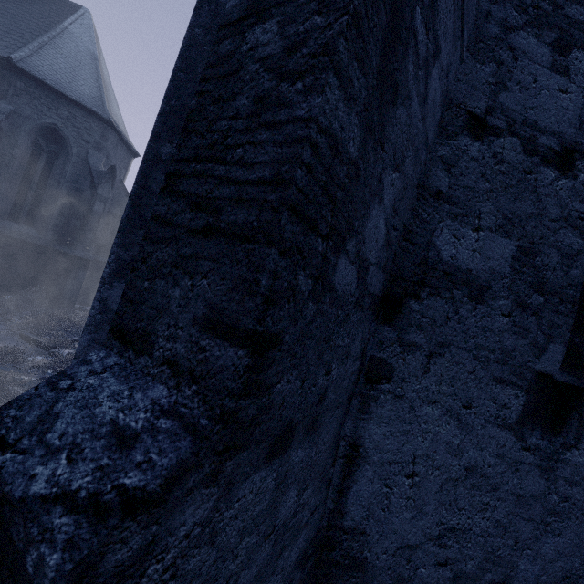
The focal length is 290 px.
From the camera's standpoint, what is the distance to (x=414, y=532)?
1992 mm

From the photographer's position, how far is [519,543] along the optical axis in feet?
6.92

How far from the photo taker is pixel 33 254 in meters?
10.1

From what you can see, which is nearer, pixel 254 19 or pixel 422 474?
pixel 254 19

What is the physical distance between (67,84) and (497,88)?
1380 cm

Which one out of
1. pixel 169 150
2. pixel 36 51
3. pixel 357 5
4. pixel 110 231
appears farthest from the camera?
pixel 110 231

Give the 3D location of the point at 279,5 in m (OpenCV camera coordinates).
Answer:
(-0.04, -0.99, 1.01)

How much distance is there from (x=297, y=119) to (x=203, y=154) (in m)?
0.38

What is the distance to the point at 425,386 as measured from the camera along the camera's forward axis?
2.02m

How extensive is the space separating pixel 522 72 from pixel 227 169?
2.62 m

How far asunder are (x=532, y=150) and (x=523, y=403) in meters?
1.88

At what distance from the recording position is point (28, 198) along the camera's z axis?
33.6 feet

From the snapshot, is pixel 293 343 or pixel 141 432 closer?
pixel 141 432

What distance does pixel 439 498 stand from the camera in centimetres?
202

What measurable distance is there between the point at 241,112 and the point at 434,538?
2.77 m

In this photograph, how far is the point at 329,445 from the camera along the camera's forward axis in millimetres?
1679

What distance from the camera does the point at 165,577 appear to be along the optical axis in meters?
0.72

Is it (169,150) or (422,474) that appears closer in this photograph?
(422,474)

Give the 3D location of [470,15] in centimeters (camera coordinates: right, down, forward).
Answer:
(122, -188, 199)

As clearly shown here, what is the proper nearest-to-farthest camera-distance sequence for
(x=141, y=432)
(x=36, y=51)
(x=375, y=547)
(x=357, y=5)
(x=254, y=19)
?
(x=141, y=432), (x=357, y=5), (x=254, y=19), (x=375, y=547), (x=36, y=51)

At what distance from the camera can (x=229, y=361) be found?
2.43 ft

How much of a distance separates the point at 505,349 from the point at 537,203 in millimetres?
1125

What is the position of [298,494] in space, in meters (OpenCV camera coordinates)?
(0.03, 0.98, 1.41)
